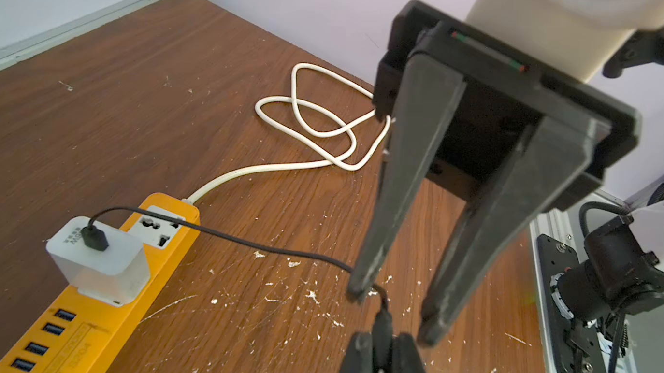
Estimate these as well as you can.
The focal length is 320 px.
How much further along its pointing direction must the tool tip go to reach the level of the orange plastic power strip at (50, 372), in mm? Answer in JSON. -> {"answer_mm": 67}
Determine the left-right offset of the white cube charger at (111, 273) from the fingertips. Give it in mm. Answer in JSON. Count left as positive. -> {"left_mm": 180}
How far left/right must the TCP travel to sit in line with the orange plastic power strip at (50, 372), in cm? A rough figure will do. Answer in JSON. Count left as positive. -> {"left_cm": 22}
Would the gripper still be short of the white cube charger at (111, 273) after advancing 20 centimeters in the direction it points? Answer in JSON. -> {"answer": false}
